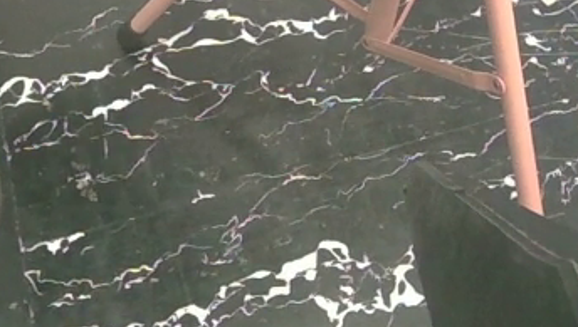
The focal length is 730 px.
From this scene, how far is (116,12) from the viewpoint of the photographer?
1.928ft

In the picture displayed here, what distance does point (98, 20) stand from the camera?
58.4 centimetres

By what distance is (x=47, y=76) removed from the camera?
56.0 centimetres

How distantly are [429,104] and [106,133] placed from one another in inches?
9.57

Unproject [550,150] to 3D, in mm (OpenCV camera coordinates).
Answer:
(185, -11, 545)

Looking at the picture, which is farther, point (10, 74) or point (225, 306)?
point (10, 74)

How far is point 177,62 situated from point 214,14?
5.5cm

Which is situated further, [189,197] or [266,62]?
[266,62]

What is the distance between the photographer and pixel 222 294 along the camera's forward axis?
493mm

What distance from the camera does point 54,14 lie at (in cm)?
58.5

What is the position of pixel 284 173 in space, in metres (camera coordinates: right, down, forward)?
(-0.005, 0.006, 0.530)

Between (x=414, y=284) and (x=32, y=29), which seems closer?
(x=414, y=284)

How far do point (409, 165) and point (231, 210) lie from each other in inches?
5.18

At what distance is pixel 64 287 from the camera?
0.491 metres

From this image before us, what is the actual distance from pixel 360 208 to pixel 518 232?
41.8 cm

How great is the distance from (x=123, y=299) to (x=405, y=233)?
19.5 centimetres

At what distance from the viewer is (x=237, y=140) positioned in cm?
54.1

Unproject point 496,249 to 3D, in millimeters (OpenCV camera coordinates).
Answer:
(29, 12, 108)

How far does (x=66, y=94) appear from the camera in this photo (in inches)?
21.78

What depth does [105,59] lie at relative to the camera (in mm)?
568

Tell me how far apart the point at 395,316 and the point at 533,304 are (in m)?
0.403
